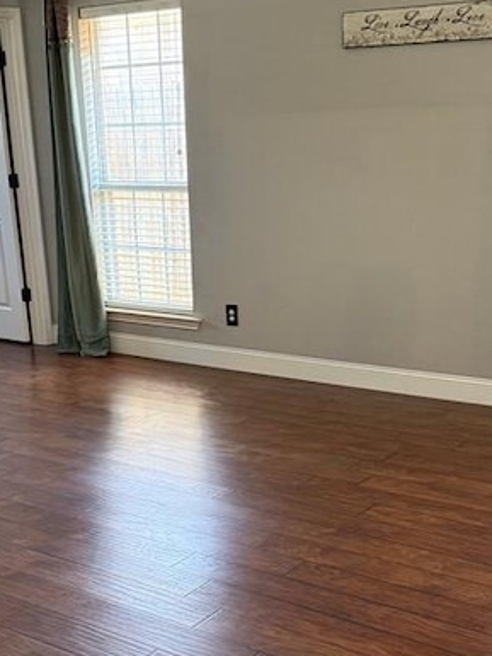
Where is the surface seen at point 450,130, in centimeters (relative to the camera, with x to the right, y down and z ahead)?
(97, -92, 492)

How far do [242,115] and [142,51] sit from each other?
81cm

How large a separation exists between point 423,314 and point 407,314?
0.09 m

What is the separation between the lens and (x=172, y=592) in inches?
119

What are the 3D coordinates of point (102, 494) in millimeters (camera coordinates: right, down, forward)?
(-578, 671, 3878)

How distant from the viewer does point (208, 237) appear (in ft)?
19.1

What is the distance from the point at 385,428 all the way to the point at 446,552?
4.69ft

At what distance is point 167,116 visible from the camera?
5915 mm

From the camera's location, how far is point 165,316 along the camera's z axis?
6.06 meters

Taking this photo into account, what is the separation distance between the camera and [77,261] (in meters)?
6.23

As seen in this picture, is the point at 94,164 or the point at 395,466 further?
the point at 94,164

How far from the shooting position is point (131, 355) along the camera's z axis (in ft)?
20.8

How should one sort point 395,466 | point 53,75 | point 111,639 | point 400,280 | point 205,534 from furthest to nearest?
point 53,75
point 400,280
point 395,466
point 205,534
point 111,639

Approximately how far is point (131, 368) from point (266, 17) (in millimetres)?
2088

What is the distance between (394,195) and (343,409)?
3.63ft

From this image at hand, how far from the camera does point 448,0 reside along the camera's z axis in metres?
4.84

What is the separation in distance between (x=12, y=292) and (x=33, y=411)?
5.89ft

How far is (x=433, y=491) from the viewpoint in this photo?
12.7 ft

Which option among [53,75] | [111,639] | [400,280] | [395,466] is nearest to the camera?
[111,639]

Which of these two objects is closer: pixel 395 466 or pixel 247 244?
pixel 395 466

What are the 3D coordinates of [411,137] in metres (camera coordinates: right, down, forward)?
(0.81, -0.91, 5.04)

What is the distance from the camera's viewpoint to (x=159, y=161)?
601cm
